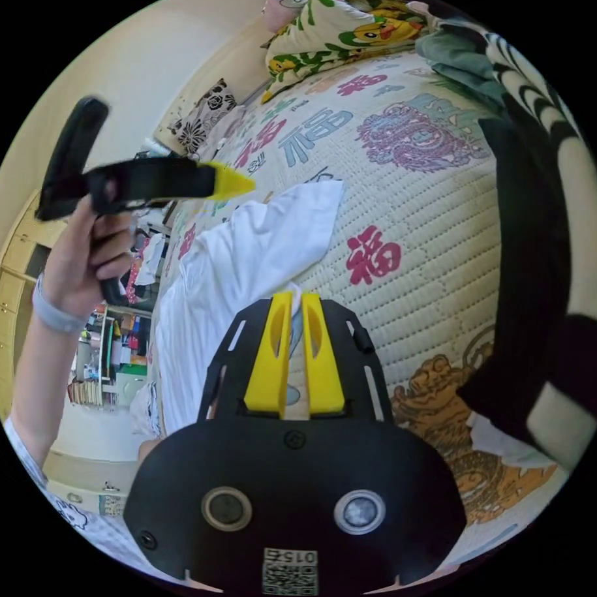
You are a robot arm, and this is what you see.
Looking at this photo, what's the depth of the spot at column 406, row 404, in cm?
10.6 cm
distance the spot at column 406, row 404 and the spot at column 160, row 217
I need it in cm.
253.3 cm
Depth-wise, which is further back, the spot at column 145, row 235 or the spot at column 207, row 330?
the spot at column 145, row 235
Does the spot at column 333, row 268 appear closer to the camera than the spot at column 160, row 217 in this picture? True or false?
true
